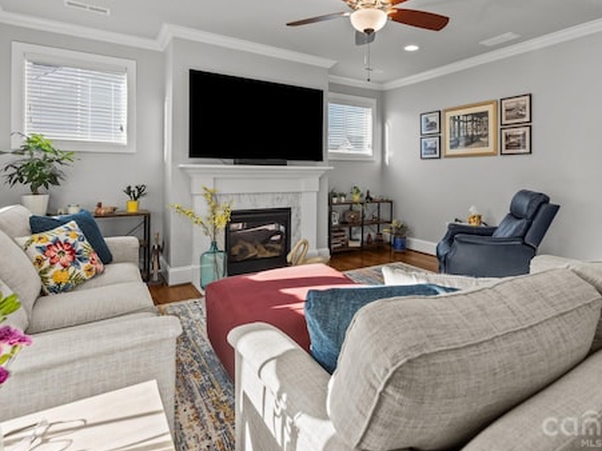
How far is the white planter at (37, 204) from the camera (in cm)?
348.3
